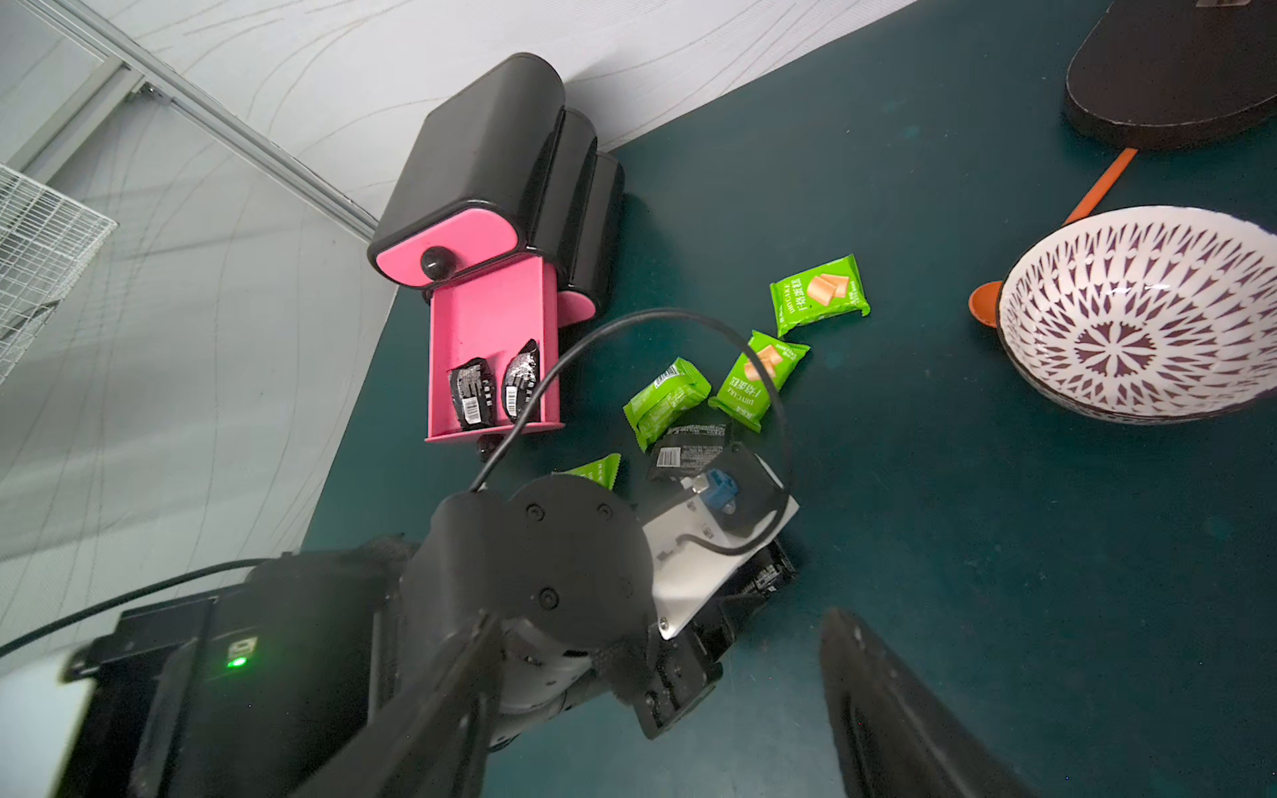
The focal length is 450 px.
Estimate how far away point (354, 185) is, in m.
0.802
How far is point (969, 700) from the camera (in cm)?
24.5
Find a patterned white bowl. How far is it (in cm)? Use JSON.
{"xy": [1137, 303], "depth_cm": 25.9}
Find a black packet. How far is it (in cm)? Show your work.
Position in the image: (472, 380)
Edges: (468, 361), (479, 427)
Size in pixels = sqrt((479 - 468)**2 + (427 - 361)**2) = 67 px
Real size ~ 6.8 cm
Depth = focal length * real size / size in pixels = 450 * 6.8 / 67 = 45.7 cm
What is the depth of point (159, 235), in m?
0.635
